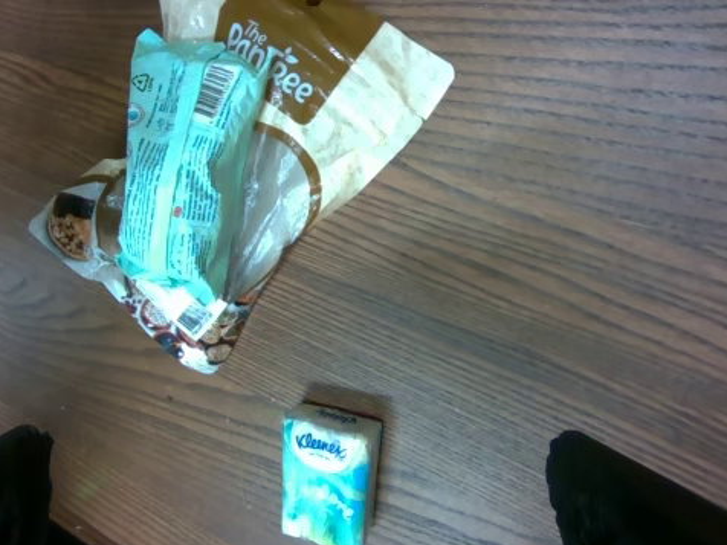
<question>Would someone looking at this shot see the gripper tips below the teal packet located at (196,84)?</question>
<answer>Yes.</answer>
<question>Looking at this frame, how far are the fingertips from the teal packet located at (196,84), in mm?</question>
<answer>191 millimetres.</answer>
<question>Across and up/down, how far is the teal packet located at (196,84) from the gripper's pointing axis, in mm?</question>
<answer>55 millimetres to the left and 55 millimetres up.</answer>
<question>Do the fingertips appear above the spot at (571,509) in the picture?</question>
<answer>Yes.</answer>
